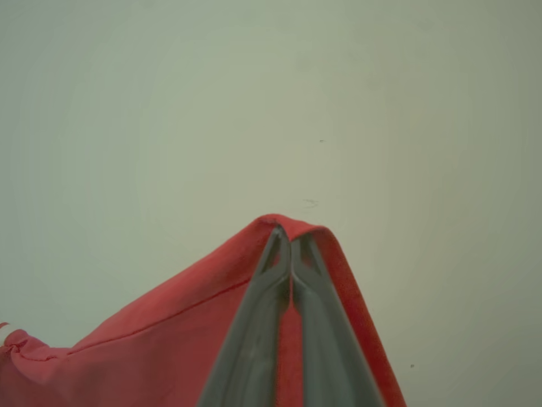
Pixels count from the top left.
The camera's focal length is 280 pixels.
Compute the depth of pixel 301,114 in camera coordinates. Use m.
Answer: 0.479 m.
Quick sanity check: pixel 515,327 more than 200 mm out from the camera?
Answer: Yes.
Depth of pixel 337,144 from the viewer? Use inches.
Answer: 18.7 in.
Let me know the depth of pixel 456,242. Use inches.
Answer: 15.9 in.
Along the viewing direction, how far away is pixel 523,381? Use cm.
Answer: 34.0 cm.
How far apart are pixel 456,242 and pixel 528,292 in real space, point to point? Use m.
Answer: 0.122 m.
